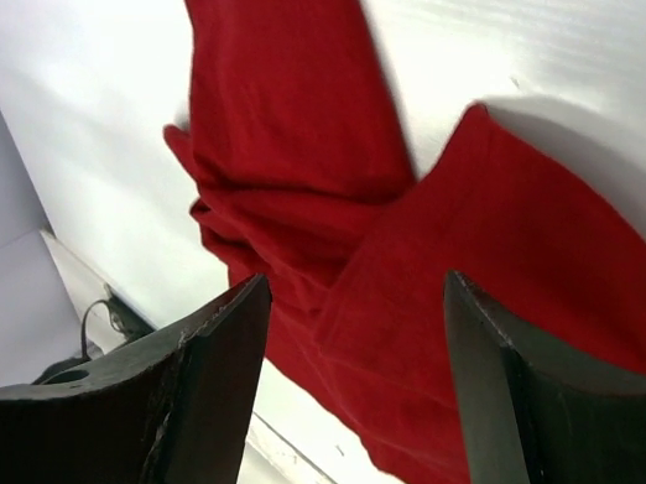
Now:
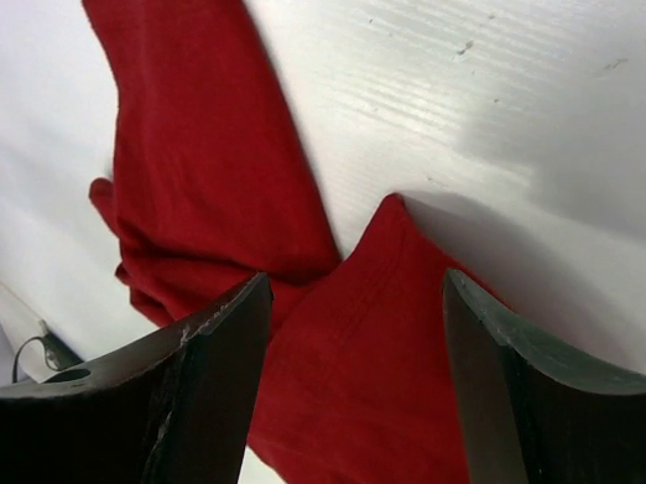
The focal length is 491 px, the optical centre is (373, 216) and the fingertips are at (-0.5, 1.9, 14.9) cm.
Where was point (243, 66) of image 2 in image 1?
out of view
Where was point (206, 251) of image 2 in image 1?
[281, 180]
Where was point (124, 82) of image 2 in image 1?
[200, 17]
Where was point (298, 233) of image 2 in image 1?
[375, 154]
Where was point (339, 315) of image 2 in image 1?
[422, 222]
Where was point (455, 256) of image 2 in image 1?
[550, 155]
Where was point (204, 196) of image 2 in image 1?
[281, 122]
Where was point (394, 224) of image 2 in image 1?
[478, 131]
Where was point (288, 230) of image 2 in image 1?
[365, 151]
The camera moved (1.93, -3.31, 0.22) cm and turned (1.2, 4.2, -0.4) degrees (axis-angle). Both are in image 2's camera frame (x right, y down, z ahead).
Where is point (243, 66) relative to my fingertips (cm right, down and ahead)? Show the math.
Same point in image 1: out of view, so can't triangulate
Depth ~ 20.8 cm
Right of the camera = (x - centre x) * depth / focal length = (243 - 373) * 20.8 / 491 = -5.5 cm
Down from the camera = (y - centre y) * depth / focal length = (66 - 216) * 20.8 / 491 = -6.4 cm
From the fingertips = (right, down, depth) - fingertips = (-5.5, -6.4, 20.8) - (-0.5, 1.9, 14.9) = (-5.0, -8.3, 5.9) cm
Is that point where the fingertips would close? no
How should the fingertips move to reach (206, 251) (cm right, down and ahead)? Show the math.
Same point in image 1: (281, 180)
Lens distortion: small
With the camera's turn undone = (281, 180) rotated by (-1.2, -4.2, 0.4) degrees = (244, 189)
Disparity in y = 189 - 251 = -62 px
Pixels from centre = 189 - 216 = -27 px
Depth = (focal length * move down - pixels from centre * move ahead) / disparity = (491 * (-3.31) - (-27) * 0.22) / (-62) = (-1625.21 - (-5.94)) / (-62) = -1619.27 / (-62) = 26.1 cm
Right of the camera = (x - centre x) * depth / focal length = (206 - 373) * 26.1 / 491 = -8.9 cm
Down from the camera = (y - centre y) * depth / focal length = (251 - 216) * 26.1 / 491 = 1.9 cm
From the fingertips = (right, down, depth) - fingertips = (-8.9, 1.9, 26.1) - (-0.5, 1.9, 14.9) = (-8.4, 0.0, 11.2) cm
Is that point where the fingertips would close? no
